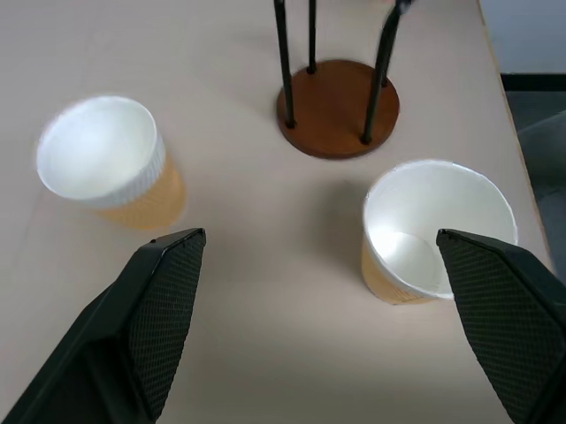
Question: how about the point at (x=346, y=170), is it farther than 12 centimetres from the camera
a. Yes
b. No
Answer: a

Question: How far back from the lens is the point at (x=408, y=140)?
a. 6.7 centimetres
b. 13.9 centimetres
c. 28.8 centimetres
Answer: c

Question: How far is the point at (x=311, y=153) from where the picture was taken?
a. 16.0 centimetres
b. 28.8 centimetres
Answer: b

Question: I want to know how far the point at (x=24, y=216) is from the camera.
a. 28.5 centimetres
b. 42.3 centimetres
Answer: a

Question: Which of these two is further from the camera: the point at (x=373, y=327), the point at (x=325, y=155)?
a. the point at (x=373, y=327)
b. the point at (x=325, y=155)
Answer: b

